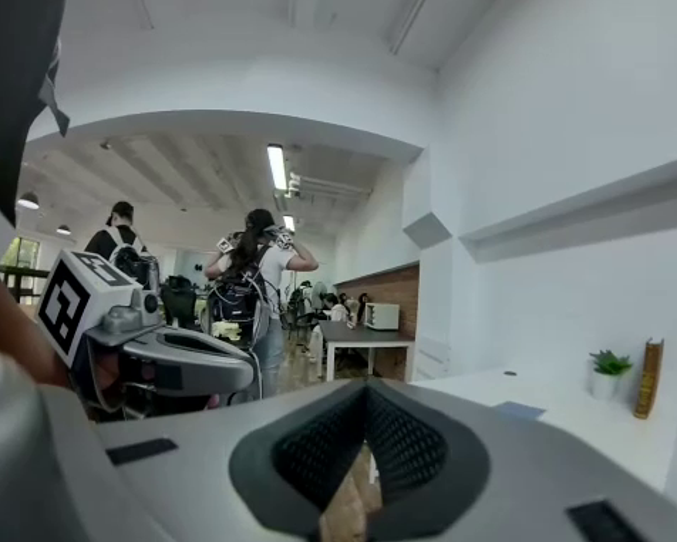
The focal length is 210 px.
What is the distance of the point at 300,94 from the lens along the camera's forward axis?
121.7 centimetres

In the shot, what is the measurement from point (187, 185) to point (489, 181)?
585.1 cm

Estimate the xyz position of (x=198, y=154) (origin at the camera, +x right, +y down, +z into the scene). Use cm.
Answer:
(-259.4, -210.5, 336.1)

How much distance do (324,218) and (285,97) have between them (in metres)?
3.997

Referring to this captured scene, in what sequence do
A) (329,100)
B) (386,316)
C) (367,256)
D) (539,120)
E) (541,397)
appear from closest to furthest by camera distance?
(541,397) < (539,120) < (329,100) < (386,316) < (367,256)

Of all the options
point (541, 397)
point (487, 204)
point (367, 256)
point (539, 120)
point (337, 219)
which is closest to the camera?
point (541, 397)

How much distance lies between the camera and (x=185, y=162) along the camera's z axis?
359.5 centimetres

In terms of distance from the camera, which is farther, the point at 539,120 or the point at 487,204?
the point at 487,204

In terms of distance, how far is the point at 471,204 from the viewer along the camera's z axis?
3.437 ft

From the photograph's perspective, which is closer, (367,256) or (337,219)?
(367,256)

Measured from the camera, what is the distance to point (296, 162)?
10.647 feet

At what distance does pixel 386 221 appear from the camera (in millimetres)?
2613

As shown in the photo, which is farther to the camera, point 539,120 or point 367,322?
point 367,322

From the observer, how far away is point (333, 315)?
3274 mm

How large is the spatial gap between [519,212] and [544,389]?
2.442 feet

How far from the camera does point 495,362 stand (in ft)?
3.023

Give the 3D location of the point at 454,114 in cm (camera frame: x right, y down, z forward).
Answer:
(79.3, -112.9, 119.8)

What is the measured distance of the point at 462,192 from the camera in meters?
1.123

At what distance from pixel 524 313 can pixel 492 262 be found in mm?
349

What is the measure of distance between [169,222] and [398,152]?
6.748 metres

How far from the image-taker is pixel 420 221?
1.307 meters

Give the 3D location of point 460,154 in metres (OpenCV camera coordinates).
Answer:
(0.767, -0.765, 1.156)

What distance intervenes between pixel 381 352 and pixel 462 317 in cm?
170.6
